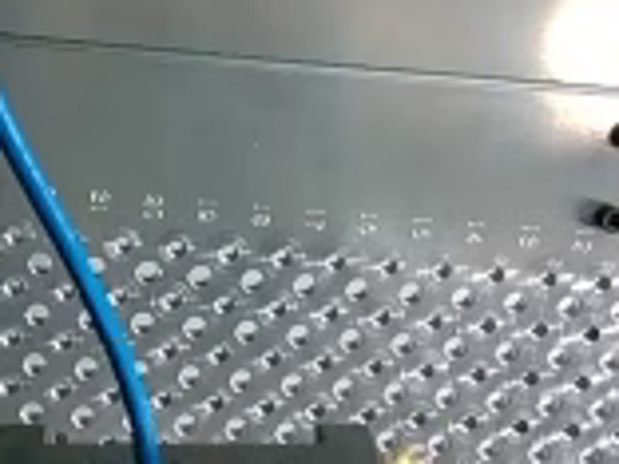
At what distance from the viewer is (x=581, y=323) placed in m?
0.468

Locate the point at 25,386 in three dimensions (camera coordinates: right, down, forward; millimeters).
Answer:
(-108, 59, 447)

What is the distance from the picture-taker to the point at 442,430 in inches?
18.58

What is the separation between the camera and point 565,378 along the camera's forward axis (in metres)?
0.473

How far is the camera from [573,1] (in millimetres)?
440

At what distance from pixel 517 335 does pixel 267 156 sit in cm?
11.9

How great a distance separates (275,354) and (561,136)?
13.1 centimetres

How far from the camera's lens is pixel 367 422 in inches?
18.46

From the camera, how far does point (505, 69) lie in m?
0.442

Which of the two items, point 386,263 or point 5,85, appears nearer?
point 5,85

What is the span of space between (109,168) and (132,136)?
1.4cm

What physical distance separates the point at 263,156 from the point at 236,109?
0.79 inches

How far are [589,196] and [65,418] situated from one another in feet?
0.698

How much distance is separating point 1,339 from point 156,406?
65 mm

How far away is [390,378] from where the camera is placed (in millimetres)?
465

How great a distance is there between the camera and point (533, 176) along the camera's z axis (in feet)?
1.486

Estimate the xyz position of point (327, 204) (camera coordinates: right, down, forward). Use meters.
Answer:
(0.006, -0.010, 0.446)

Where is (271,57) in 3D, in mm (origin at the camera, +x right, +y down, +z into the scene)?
(-14, -61, 431)

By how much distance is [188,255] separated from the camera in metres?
0.443

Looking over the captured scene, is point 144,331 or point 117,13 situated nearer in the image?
point 117,13

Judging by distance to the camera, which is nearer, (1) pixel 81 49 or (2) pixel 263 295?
(1) pixel 81 49
